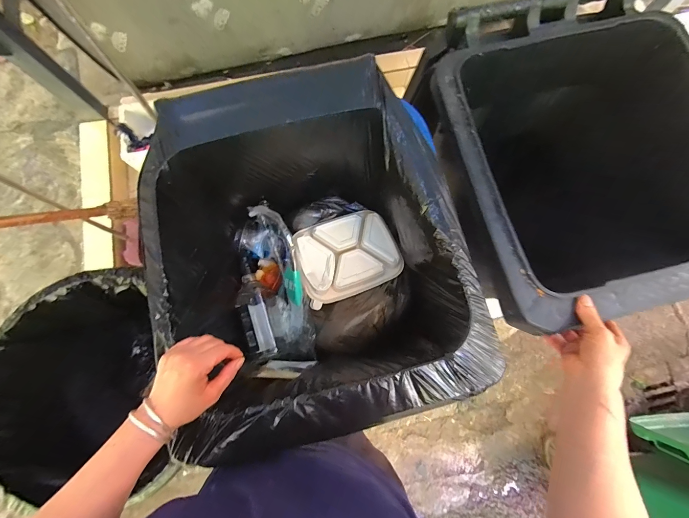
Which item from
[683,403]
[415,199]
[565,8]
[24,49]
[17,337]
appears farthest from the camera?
[683,403]

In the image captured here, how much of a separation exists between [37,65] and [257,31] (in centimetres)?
82.3

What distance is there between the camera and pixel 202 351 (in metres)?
0.393

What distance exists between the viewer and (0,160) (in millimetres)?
1526

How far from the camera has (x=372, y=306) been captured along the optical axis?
1.952ft

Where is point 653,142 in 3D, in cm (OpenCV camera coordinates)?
(59.8, -22.6, 58.9)

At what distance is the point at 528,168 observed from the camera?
0.758m

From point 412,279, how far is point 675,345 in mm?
1421

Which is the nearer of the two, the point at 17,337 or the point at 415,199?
the point at 415,199

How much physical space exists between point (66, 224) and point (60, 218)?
2.601 ft

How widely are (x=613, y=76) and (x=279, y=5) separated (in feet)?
3.910

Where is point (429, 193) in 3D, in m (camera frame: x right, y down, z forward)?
(0.130, -0.100, 0.466)

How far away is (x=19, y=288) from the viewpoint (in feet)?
4.299

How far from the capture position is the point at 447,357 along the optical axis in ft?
1.366

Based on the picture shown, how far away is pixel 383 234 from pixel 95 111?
4.965ft

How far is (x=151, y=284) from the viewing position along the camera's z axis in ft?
1.446

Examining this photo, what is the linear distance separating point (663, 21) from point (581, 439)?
0.711 meters

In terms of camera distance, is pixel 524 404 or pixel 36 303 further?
pixel 524 404

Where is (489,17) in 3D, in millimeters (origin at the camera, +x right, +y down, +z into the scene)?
(249, -415, 524)

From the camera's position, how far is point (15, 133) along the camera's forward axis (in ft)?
4.903

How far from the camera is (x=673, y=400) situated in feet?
4.134

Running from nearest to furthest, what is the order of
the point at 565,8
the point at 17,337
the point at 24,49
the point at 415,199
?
the point at 415,199 → the point at 565,8 → the point at 17,337 → the point at 24,49

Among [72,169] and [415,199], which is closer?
[415,199]
